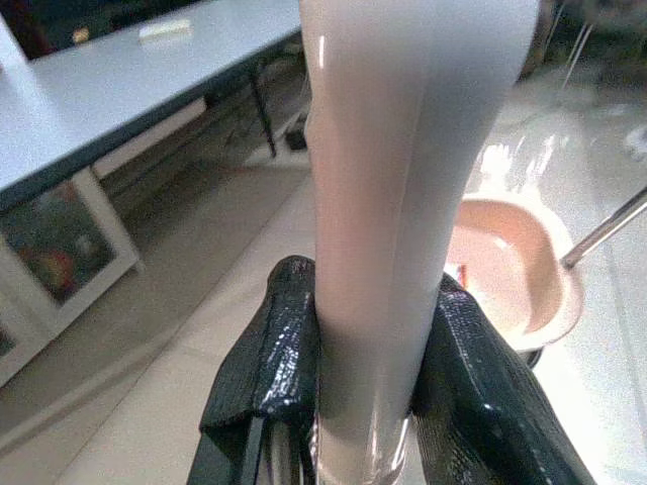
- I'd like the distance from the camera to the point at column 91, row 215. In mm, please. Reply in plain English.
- The point at column 91, row 215 is at a depth of 1149 mm.
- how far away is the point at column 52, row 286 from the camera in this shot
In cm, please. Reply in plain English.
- The point at column 52, row 286 is at a depth of 107.9 cm.
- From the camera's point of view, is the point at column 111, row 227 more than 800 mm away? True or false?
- true
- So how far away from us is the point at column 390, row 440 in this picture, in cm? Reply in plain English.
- Relative to the camera, the point at column 390, row 440 sits at a depth of 8.7 cm.
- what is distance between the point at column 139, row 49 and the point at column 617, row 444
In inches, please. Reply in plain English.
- The vector from the point at column 139, row 49 to the point at column 617, row 444 has a length of 46.3 in.
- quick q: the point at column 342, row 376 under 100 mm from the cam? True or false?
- true
